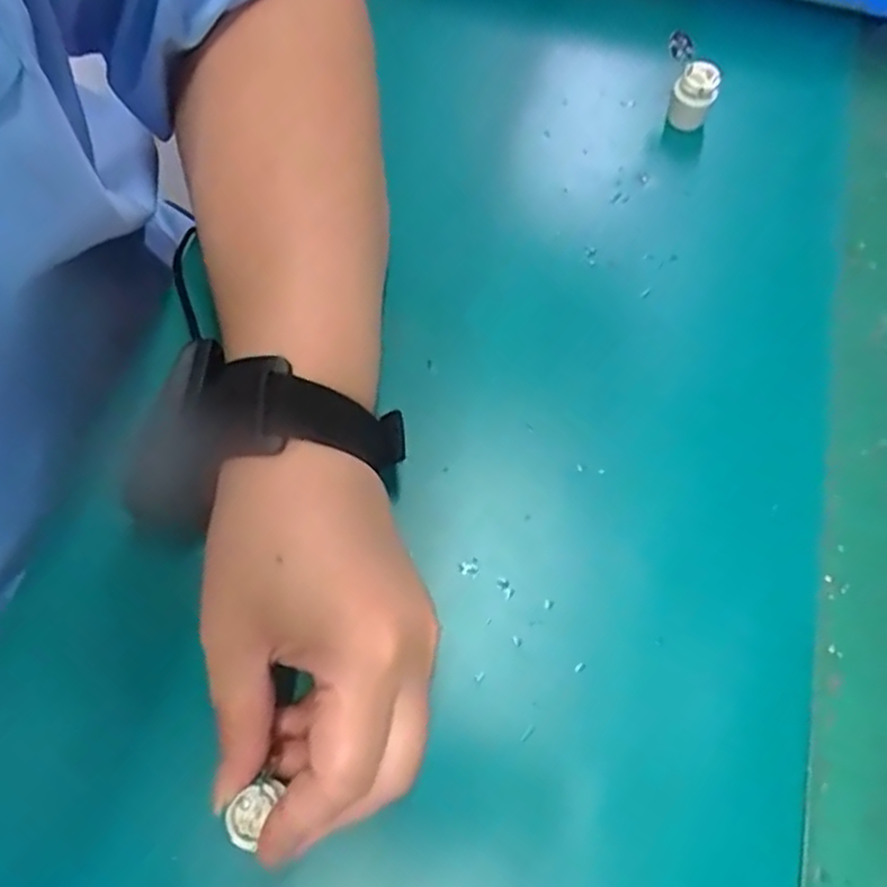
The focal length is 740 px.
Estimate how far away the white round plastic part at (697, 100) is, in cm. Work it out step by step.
Endpoints: (709, 61), (675, 130)
Real size ≈ 3.9 cm
Size in pixels = √((709 − 675)² + (130 − 61)²) = 77 px
Depth = focal length × real size / size in pixels = 740 × 3.9 / 77 = 37.5 cm
